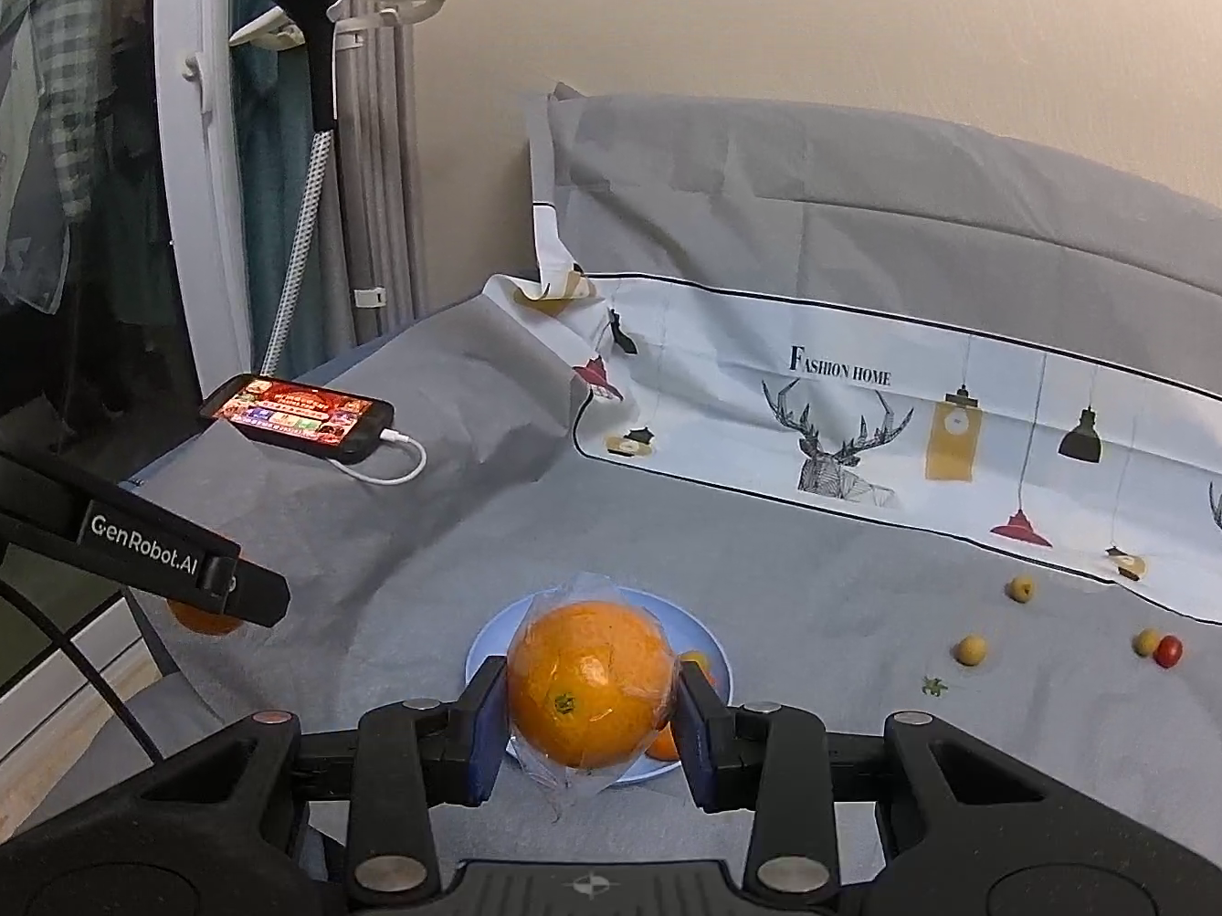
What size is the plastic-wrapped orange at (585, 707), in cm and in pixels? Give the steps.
True size ≈ 3.6 cm
Endpoints: (578, 775), (597, 599)
Size in pixels = √((597 − 578)² + (775 − 599)²) = 177 px
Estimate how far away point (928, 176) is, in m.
0.654
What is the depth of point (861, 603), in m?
0.598
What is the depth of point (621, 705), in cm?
12.3
